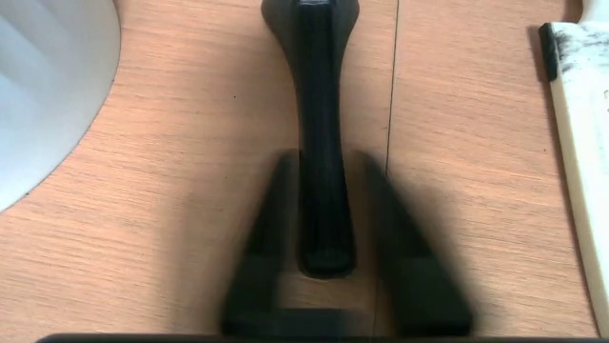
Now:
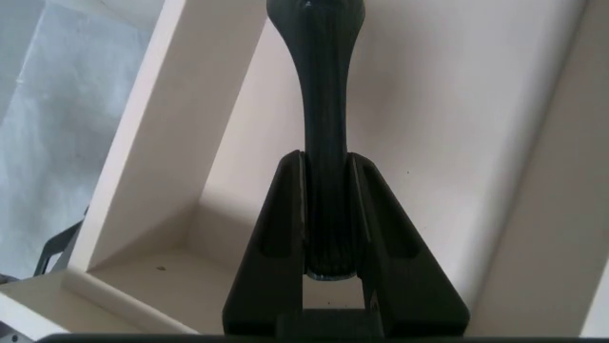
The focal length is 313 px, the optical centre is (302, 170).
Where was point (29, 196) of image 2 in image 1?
out of view
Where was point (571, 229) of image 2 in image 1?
out of view
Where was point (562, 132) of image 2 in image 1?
out of view
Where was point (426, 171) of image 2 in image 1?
out of view
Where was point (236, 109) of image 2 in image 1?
out of view
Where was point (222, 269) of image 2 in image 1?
out of view
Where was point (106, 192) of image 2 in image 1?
out of view
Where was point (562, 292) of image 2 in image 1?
out of view
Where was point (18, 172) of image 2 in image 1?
out of view
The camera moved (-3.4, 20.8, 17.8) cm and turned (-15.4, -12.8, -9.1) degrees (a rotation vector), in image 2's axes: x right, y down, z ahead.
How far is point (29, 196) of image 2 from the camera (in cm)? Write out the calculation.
In image 1: out of view, so can't triangulate
Estimated depth ≈ 93.8 cm
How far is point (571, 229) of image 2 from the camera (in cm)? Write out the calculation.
In image 1: out of view, so can't triangulate
Estimated depth ≈ 22.3 cm
